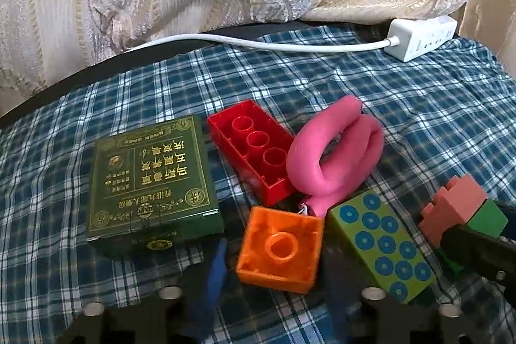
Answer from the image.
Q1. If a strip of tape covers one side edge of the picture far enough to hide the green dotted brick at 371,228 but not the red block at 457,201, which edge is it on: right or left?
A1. Left

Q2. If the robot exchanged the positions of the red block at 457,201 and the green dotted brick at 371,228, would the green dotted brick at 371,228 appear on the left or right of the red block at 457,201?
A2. Right

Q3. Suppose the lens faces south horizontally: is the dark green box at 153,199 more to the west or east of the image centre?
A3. East

